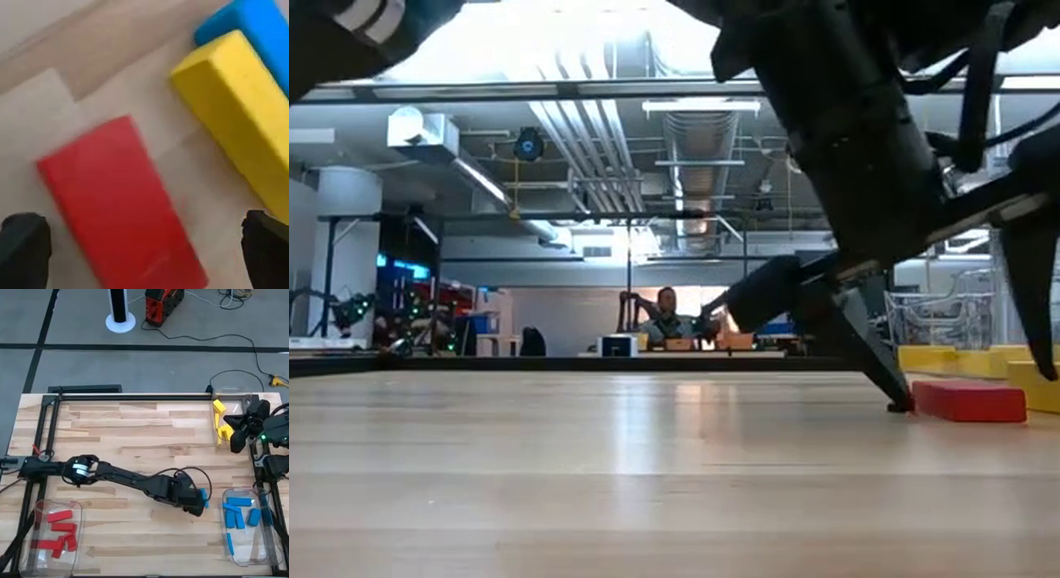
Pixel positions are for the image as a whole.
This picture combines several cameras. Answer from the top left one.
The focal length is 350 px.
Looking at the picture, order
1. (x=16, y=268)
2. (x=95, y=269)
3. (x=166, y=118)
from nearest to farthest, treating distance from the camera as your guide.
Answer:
(x=16, y=268)
(x=95, y=269)
(x=166, y=118)

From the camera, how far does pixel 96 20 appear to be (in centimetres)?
10.7

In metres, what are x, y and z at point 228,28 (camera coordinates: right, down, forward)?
(0.025, -0.035, 0.109)

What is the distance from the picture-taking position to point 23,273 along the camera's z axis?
77 millimetres

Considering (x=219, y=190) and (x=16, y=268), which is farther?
(x=219, y=190)

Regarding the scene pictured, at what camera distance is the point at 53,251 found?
0.101 m

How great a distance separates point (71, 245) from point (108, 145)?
0.109 feet

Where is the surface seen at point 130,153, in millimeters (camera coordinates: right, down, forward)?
(-4, 2, 96)

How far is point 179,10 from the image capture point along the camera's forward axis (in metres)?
0.118

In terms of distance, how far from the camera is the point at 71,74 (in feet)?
0.341

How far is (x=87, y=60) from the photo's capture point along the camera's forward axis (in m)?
0.106

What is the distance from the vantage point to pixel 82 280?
10.4 cm

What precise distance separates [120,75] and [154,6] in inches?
1.00

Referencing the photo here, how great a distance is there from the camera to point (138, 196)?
0.096 metres

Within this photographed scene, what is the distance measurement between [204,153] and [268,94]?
2.9cm

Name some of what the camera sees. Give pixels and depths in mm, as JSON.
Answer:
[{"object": "yellow block", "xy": [264, 146], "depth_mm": 108}, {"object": "red block", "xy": [122, 223], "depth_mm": 95}]

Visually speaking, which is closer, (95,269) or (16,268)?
(16,268)

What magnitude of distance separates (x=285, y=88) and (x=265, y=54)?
0.012m
